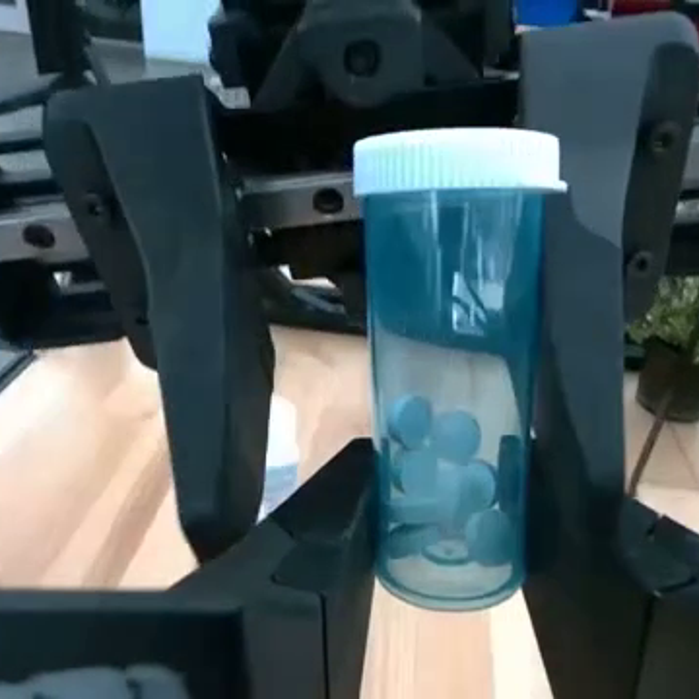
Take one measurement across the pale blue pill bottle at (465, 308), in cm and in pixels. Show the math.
Physical size ≈ 6.5 cm
Endpoints: (455, 128), (484, 607)
Size in the image = sqrt((484 - 455)^2 + (607 - 128)^2) = 480 px
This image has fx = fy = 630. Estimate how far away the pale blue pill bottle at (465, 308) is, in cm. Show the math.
Distance = focal length * physical size / size in the image = 630 * 6.5 / 480 = 8.5 cm
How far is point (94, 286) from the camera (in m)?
0.145
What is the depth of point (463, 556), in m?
0.086
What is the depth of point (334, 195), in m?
0.125
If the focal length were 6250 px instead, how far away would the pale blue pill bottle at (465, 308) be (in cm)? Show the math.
Distance = focal length * physical size / size in the image = 6250 * 6.5 / 480 = 84.6 cm
